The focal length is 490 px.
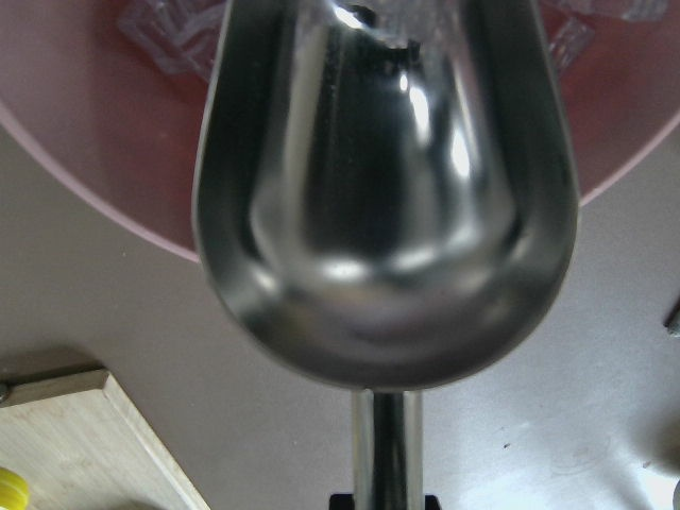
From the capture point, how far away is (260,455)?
39.6 centimetres

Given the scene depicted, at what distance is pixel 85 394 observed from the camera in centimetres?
29.7

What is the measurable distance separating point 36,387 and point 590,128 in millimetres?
327

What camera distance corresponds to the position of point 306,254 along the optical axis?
119 mm

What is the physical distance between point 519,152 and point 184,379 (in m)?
0.27

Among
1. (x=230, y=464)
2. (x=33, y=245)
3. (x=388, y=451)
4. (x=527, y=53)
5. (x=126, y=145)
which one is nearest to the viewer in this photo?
(x=388, y=451)

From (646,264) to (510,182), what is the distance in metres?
0.25

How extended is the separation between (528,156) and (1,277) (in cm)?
26.4

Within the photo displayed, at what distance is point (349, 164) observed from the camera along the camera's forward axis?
0.12m

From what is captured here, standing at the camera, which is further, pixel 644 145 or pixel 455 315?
pixel 644 145

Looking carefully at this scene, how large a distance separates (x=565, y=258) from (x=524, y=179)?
0.088ft

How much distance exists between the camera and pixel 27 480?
0.34m

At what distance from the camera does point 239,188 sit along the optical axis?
0.406ft

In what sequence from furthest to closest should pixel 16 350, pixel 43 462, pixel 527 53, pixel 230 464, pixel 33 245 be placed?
pixel 230 464, pixel 43 462, pixel 16 350, pixel 33 245, pixel 527 53

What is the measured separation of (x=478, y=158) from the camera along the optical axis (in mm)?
122

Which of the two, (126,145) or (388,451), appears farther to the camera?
(126,145)

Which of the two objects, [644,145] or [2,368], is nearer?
[644,145]

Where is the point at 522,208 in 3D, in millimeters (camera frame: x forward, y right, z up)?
(126, 46, 11)

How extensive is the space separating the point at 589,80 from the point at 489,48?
0.07 metres

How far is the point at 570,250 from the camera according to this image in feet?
0.45

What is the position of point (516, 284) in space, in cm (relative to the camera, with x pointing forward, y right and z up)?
(12.5, 4.5, -0.8)

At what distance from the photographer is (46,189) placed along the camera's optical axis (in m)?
0.23

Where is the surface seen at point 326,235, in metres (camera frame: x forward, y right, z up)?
(0.118, -0.004, 0.004)
